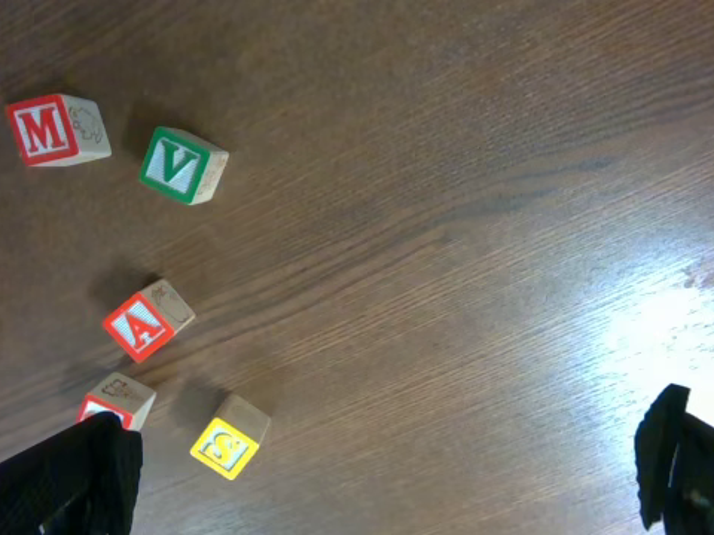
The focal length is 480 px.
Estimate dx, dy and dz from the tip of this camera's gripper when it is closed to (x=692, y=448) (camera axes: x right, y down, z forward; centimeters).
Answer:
(5.3, -0.5, -1.8)

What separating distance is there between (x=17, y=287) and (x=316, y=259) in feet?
0.603

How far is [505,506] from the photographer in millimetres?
311

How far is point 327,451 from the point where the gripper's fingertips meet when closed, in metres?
0.229

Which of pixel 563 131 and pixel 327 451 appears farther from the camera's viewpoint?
pixel 327 451

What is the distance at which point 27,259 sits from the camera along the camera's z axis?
28.8 centimetres

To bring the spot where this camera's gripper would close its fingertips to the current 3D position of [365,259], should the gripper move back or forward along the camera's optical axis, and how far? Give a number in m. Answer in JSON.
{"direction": "forward", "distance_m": 0.183}

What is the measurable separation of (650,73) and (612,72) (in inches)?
0.79

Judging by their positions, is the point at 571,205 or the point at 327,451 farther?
the point at 327,451

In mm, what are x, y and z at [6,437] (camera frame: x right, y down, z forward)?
(-230, 112, 317)

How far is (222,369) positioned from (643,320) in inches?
9.96

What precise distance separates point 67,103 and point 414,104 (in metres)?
0.175

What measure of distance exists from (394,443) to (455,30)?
243 millimetres

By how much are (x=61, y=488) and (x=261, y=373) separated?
0.228m

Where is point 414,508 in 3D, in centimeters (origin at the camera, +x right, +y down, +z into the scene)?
(3.8, 15.8, 31.5)

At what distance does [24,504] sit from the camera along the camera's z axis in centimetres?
6.5

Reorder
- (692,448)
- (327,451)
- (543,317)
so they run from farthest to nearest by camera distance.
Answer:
(327,451) > (543,317) > (692,448)

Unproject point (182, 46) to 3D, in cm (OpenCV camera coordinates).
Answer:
(-9.3, -11.8, 25.7)

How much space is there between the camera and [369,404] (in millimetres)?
299

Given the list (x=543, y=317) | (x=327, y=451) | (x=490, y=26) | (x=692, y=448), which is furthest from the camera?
(x=327, y=451)

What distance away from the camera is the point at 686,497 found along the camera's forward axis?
7.9 cm

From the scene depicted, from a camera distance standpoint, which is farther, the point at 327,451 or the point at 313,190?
the point at 327,451

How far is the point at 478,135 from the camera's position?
10.22 inches

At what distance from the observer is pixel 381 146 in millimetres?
263

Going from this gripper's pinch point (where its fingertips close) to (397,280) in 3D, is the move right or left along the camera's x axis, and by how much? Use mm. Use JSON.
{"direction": "right", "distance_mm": 23}

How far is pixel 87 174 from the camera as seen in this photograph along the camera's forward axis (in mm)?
275

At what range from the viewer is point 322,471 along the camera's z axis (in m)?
0.312
